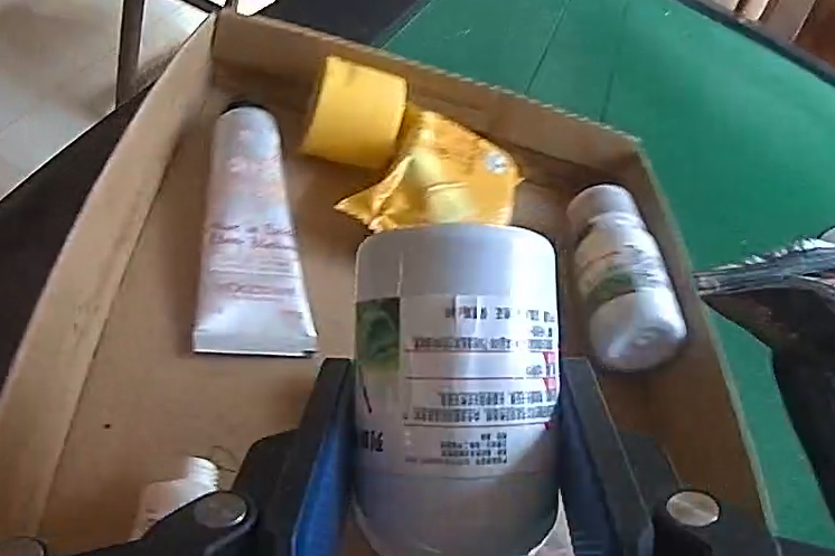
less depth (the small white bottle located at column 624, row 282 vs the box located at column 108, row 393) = box
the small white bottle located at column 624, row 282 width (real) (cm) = 3.4
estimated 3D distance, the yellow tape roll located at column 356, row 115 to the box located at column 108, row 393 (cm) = 13.3
